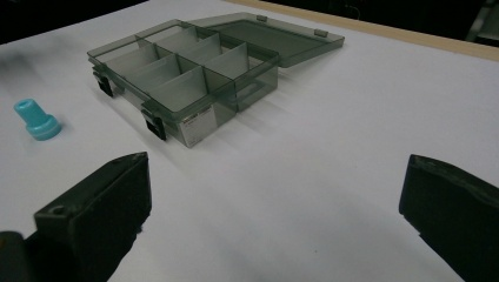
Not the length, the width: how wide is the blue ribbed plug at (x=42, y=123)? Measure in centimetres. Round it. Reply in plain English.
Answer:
The estimated width of the blue ribbed plug at (x=42, y=123) is 2 cm.
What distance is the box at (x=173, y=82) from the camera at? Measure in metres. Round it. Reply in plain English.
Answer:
From the viewpoint of this photo, the box at (x=173, y=82) is 0.24 m away.
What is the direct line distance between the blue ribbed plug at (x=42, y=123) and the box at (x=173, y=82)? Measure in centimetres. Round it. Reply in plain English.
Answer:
Straight-line distance, the blue ribbed plug at (x=42, y=123) to the box at (x=173, y=82): 14 cm.
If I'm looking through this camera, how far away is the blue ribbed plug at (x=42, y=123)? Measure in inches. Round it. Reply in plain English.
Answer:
The blue ribbed plug at (x=42, y=123) sits 10 in from the camera.
